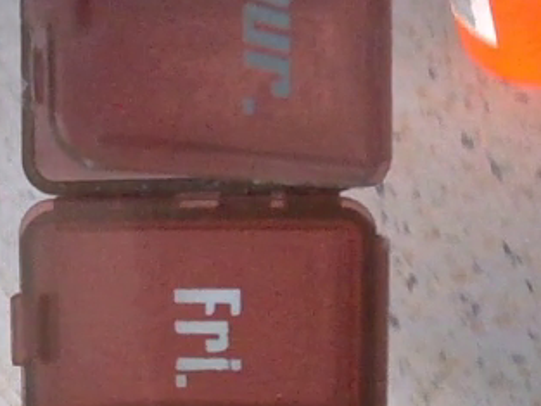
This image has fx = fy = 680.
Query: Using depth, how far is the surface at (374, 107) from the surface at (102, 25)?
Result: 3.0 cm
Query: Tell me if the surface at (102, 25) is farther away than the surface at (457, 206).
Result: no
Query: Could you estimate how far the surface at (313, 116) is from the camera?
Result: 7.2 cm
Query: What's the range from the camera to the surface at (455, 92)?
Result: 20.2 cm
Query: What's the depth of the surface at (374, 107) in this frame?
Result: 7.3 cm
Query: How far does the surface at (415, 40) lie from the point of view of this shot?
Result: 21.1 cm
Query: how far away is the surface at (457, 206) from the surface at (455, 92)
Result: 3.4 cm
